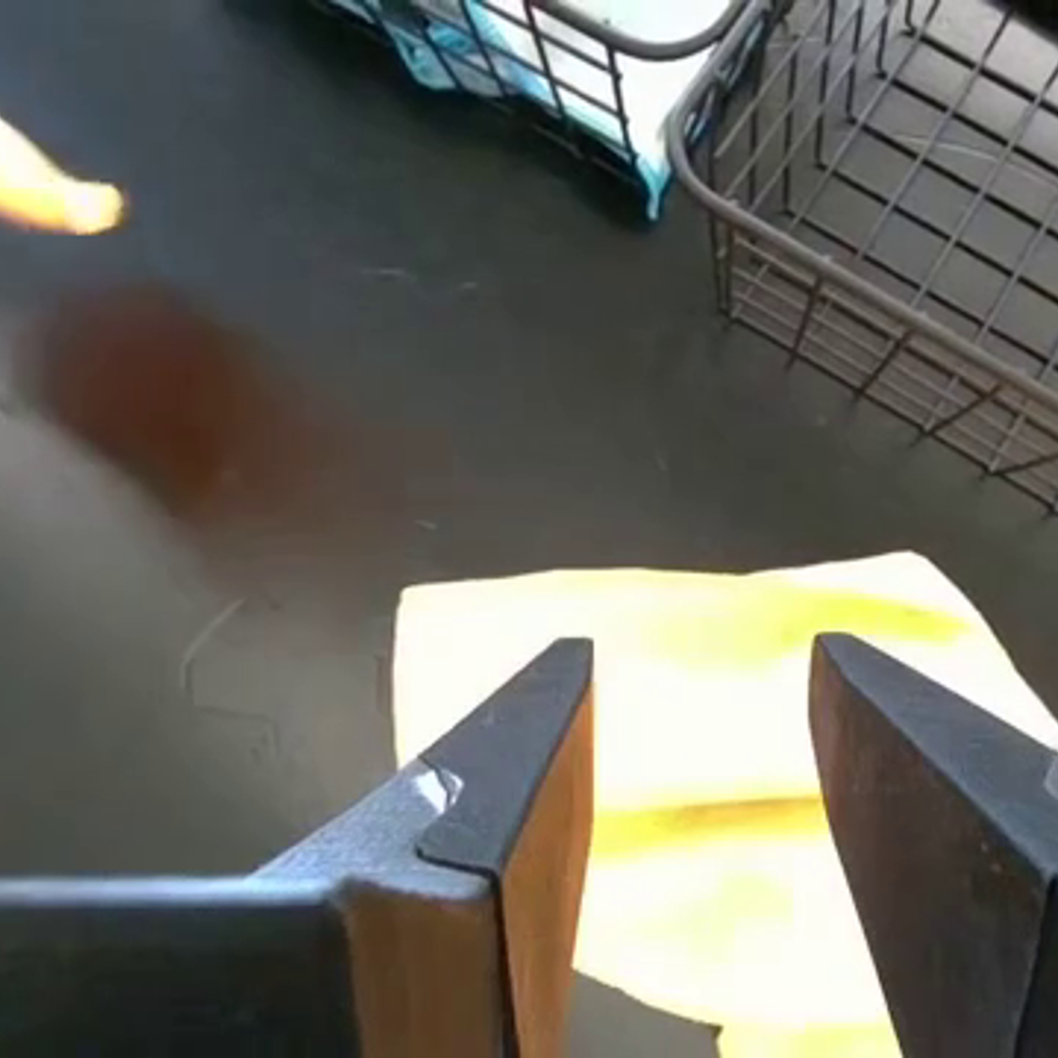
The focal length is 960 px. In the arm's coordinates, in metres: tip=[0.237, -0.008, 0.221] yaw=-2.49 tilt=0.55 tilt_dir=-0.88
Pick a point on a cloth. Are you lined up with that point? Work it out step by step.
Cloth: pixel (686, 739)
Going straight down, the gripper lands at: (684, 702)
Offset right in the image ~ 0.000 m
Offset up in the image ~ -0.011 m
Image right, in the arm's axes = (cos(yaw), sin(yaw)) = (cos(-2.49), sin(-2.49)) = (-0.795, -0.606)
Image up, in the arm's axes = (-sin(yaw), cos(yaw)) = (0.606, -0.795)
Move = offset right * image right + offset up * image up = 0.000 * (-0.795, -0.606) + (-0.011) * (0.606, -0.795) = (-0.007, 0.009) m
Goal = tip + move = (0.237, -0.008) + (-0.007, 0.009) = (0.230, 0.001) m
Distance to move = sqrt((-0.007)**2 + 0.009**2) = 0.011 m
Lined up (within 0.02 m)? 0.011 < 0.02, so yes
